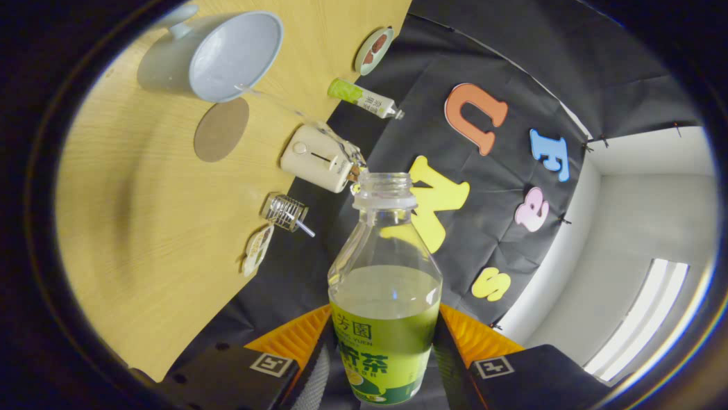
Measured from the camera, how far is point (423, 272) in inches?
3.98

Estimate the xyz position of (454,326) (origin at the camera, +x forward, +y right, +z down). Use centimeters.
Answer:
(9.4, 4.6, 7.4)

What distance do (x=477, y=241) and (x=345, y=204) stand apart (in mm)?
567

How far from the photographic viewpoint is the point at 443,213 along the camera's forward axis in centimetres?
81.4

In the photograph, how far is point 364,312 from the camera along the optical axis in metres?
0.09

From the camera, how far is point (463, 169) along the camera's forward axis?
0.78m

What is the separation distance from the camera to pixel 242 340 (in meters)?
0.65

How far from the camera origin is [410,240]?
10.7 centimetres

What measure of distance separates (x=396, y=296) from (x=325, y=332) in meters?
0.05

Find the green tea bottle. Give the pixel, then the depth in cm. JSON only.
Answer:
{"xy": [385, 294], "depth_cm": 9.3}

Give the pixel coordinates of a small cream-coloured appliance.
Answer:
[316, 158]

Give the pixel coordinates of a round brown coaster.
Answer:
(221, 130)

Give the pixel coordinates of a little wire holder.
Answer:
(284, 210)

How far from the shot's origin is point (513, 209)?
0.82 m

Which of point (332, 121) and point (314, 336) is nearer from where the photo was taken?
point (314, 336)

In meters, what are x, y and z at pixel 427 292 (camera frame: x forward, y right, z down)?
(0.096, 0.029, 0.048)

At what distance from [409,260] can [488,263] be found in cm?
96.6

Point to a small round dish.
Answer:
(374, 50)

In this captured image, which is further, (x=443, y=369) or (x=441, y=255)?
(x=441, y=255)

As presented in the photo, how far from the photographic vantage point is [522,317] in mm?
1105

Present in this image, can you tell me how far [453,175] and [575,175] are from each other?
0.84 meters

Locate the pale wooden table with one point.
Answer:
[147, 252]

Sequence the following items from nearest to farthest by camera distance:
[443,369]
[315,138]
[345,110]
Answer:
[443,369] → [315,138] → [345,110]
